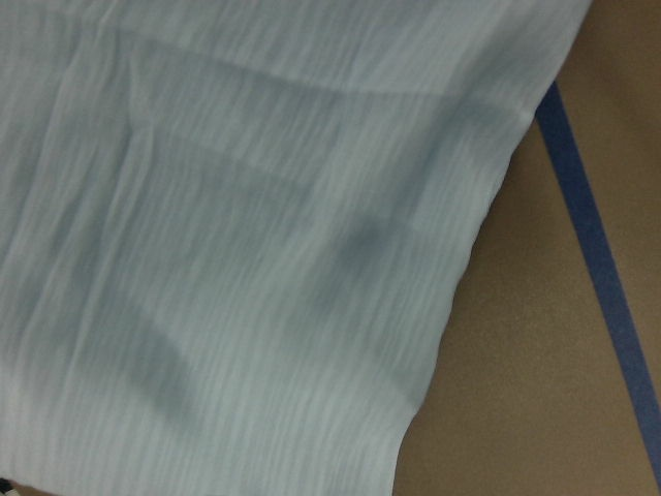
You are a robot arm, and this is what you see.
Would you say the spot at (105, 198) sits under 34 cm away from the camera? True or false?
True.
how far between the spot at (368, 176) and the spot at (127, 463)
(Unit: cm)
15 cm.
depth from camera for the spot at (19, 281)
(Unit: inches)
7 in.
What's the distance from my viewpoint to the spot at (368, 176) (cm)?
17 cm.
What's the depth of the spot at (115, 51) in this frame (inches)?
6 in.
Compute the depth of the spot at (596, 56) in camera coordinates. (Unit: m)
0.16 m.
